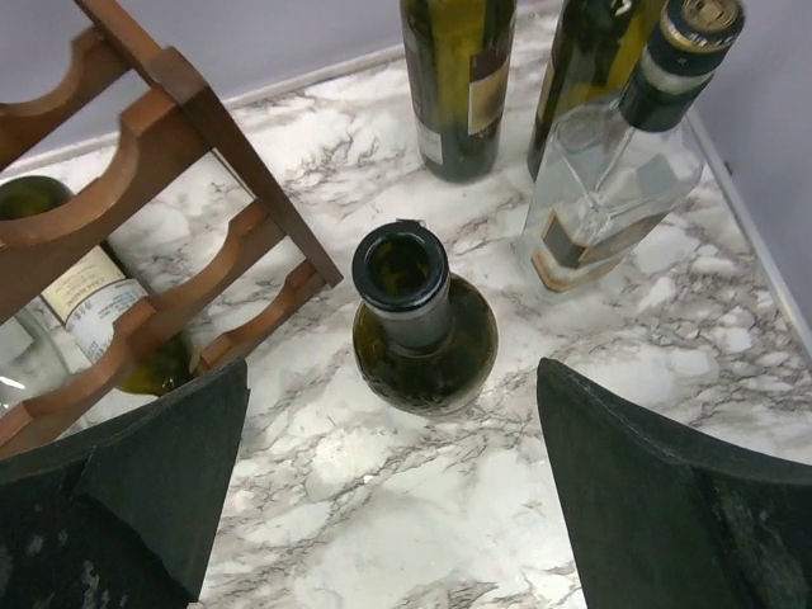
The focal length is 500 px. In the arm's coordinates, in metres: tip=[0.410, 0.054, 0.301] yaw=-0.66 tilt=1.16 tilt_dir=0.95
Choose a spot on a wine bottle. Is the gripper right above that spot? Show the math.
Wine bottle: pixel (97, 291)
Spot straight below the gripper: (418, 402)
Error right in the picture ≈ -0.266 m
Error up in the picture ≈ 0.105 m
Picture right, in the arm's axes = (cos(yaw), sin(yaw)) = (cos(-0.66), sin(-0.66)) = (0.790, -0.613)
Picture up, in the arm's axes = (-sin(yaw), cos(yaw)) = (0.613, 0.790)
Move = error right × picture right + error up × picture up = -0.266 × (0.790, -0.613) + 0.105 × (0.613, 0.790) = (-0.146, 0.246) m
Target = tip + move = (0.410, 0.054) + (-0.146, 0.246) = (0.264, 0.300) m
Distance to move = √((-0.146)² + 0.246²) = 0.286 m
Lined up (within 0.02 m)? 0.286 ≥ 0.02, so no
